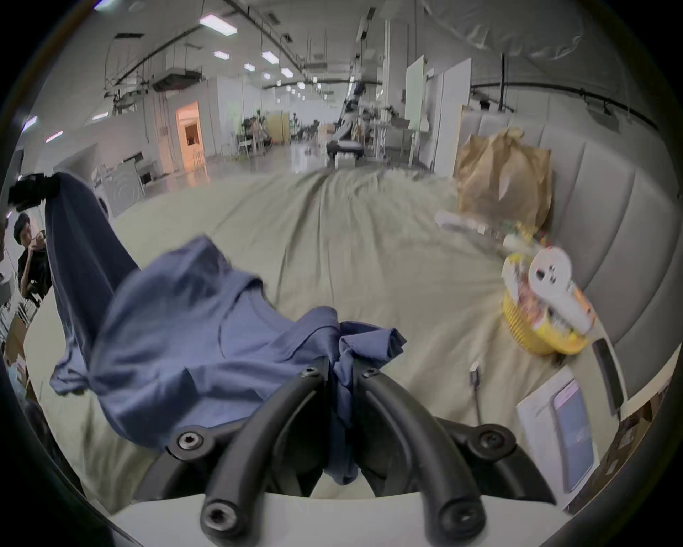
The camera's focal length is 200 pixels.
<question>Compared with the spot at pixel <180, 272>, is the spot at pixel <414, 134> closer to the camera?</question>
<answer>nope</answer>
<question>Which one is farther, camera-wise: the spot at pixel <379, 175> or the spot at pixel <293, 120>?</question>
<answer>the spot at pixel <293, 120></answer>
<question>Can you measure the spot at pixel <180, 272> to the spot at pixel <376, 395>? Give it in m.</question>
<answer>about 0.302 m</answer>
